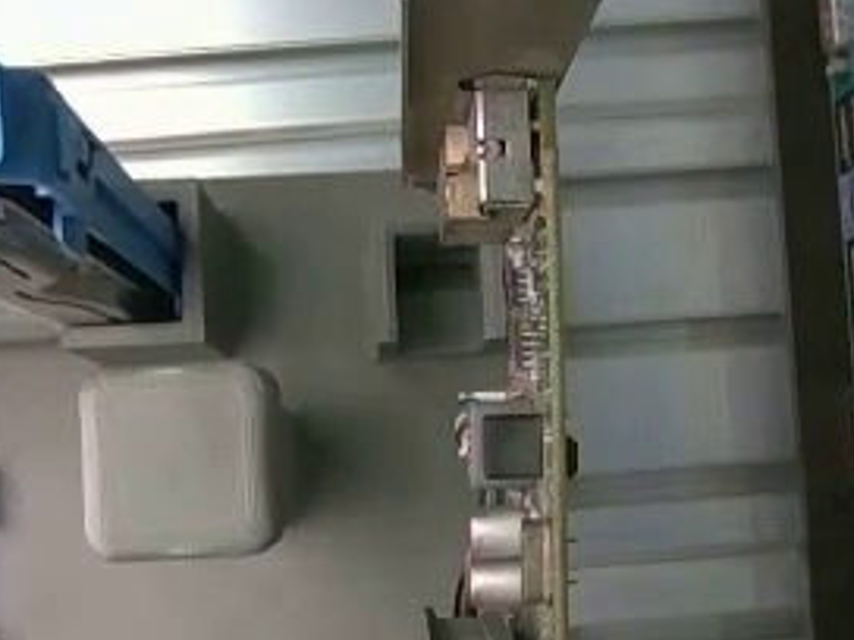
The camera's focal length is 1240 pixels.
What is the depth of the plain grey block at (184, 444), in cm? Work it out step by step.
True span: about 2.8 cm
Opposite edges: (182, 366), (189, 557)
Apparent span = sqrt((189 - 182)^2 + (557 - 366)^2) = 191 px
Distance from the camera = focal length * true span / apparent span = 1240 * 2.8 / 191 = 18.2 cm
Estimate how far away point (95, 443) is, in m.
0.18
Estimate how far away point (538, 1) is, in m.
0.14
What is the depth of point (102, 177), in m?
0.21
